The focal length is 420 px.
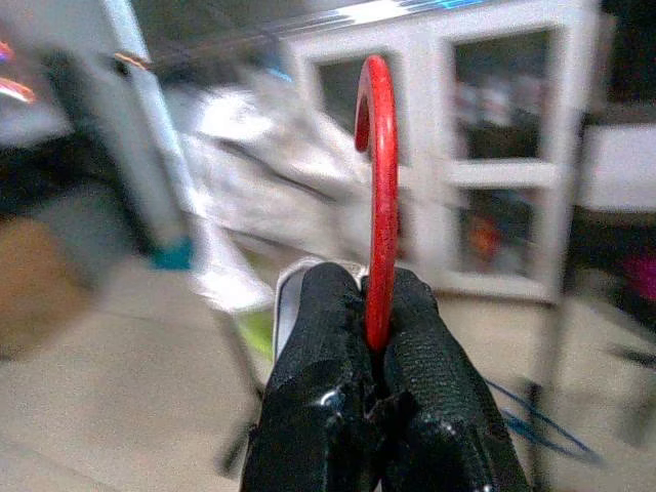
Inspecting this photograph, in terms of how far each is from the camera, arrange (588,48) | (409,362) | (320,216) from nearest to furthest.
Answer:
(409,362) → (320,216) → (588,48)

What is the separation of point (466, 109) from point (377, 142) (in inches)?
42.75

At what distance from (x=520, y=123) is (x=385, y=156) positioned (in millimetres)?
1090

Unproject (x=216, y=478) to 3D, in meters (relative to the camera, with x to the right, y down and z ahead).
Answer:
(-0.249, 0.526, 0.926)

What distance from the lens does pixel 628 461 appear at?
83.2 centimetres

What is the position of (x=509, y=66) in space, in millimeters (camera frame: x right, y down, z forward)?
(430, -421, 964)

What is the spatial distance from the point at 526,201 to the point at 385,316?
3.748 ft

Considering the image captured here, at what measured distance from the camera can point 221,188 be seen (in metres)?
0.533

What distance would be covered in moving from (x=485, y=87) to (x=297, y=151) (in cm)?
64.0

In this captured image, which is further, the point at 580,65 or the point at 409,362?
the point at 580,65

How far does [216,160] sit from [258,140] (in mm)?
58

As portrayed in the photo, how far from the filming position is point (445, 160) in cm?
108.3

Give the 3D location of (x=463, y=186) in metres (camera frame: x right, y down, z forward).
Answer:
(0.364, -0.156, 1.098)

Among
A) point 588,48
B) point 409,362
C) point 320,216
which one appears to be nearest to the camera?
point 409,362

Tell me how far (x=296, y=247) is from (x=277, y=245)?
2.8cm

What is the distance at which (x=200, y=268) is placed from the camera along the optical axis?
2.056 feet

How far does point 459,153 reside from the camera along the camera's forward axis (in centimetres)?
107.0

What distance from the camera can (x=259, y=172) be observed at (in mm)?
539

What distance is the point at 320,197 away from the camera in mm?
632

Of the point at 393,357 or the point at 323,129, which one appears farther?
the point at 323,129

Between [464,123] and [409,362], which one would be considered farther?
[464,123]

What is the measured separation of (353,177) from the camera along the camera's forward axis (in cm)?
67.2

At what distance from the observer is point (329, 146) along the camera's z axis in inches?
26.46
